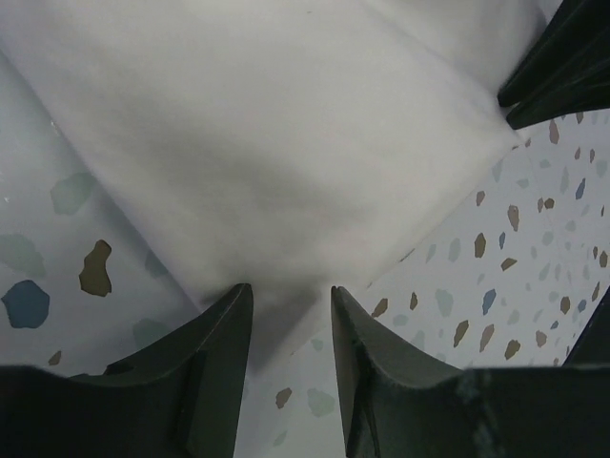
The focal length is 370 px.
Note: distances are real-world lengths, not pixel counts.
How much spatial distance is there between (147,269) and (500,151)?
0.660 feet

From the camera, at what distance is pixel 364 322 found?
0.102 metres

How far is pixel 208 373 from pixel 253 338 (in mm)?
79

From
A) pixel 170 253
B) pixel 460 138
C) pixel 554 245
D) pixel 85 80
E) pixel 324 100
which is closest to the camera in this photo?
pixel 85 80

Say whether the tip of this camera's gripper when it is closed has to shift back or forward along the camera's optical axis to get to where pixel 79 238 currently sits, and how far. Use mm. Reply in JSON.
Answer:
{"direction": "back", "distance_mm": 26}

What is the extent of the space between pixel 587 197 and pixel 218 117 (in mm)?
317

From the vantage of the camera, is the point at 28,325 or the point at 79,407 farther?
the point at 28,325

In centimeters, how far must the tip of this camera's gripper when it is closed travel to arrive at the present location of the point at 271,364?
4.2

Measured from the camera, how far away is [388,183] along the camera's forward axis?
0.180 metres

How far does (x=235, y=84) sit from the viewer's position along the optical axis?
0.446ft

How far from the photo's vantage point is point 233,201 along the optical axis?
0.472 feet

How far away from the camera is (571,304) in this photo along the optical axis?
0.318 metres

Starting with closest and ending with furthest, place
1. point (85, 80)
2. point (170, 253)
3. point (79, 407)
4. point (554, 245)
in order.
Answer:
point (79, 407) → point (85, 80) → point (170, 253) → point (554, 245)

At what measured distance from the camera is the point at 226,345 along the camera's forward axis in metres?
0.099

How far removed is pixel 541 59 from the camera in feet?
0.624

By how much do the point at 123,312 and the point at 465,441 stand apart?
0.421 feet

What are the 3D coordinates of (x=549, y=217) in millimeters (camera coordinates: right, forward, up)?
(180, 278, 11)

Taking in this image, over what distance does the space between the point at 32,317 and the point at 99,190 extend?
0.046 meters

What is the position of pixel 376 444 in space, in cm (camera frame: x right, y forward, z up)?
(1.1, 6.2, -3.6)

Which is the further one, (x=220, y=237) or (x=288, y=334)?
(x=288, y=334)

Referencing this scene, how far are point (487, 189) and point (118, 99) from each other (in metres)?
0.208

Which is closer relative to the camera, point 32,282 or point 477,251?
point 32,282

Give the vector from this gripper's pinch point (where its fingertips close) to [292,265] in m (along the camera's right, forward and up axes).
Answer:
(0.000, 0.012, 0.010)

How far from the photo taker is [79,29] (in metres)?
0.109

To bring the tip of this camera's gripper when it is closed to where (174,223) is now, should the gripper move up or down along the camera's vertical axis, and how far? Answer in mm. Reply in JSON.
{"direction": "up", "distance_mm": 27}

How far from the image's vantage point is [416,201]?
0.625ft

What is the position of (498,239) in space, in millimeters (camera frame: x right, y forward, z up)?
(125, 247, -5)
